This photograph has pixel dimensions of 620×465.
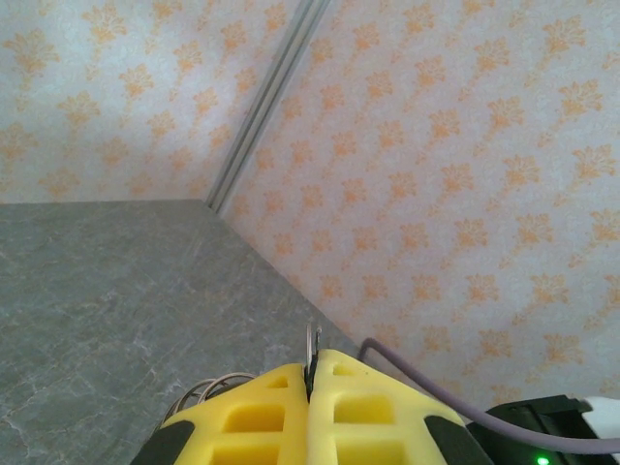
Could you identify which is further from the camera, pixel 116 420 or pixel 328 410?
pixel 116 420

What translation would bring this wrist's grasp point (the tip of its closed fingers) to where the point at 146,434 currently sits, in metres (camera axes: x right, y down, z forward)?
(-0.161, 0.168, 0.287)

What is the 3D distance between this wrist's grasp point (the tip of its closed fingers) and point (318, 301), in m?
0.710

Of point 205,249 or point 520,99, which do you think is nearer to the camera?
point 520,99

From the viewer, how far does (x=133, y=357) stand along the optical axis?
445 mm

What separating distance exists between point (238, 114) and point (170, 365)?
1.730ft

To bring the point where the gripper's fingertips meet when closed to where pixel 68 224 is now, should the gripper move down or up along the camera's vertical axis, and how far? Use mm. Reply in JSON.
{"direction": "up", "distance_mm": 49}

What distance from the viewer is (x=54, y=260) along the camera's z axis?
0.505 meters

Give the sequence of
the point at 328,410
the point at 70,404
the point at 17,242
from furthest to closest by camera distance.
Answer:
the point at 17,242 → the point at 70,404 → the point at 328,410

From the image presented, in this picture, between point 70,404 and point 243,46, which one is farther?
point 243,46

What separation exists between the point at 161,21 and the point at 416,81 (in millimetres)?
419

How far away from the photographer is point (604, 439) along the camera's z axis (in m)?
0.217

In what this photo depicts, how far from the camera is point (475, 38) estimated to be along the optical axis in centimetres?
60.4

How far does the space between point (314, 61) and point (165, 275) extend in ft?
1.626

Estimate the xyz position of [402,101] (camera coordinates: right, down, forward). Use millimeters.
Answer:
(172, -234, 672)

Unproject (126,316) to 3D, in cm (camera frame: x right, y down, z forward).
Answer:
(-23.1, 10.7, 49.0)

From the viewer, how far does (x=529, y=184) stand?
1.918 feet

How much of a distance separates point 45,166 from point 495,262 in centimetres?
71.4

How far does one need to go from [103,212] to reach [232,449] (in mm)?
676

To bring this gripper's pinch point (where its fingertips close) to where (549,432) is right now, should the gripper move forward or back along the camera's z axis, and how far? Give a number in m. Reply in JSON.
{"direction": "forward", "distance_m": 0.134}

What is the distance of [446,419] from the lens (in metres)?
0.063

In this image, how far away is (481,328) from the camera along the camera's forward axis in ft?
2.090

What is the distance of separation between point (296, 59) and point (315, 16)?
0.274 ft

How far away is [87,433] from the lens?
354mm

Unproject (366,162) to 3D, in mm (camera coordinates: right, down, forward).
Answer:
(115, -134, 716)

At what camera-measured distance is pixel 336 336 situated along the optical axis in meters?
0.696

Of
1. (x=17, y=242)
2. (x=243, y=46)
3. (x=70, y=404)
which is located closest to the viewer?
(x=70, y=404)
